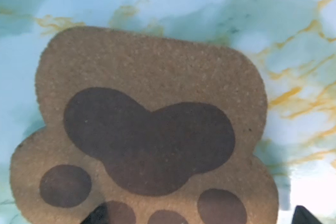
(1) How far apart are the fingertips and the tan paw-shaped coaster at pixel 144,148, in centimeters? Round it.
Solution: 4cm.
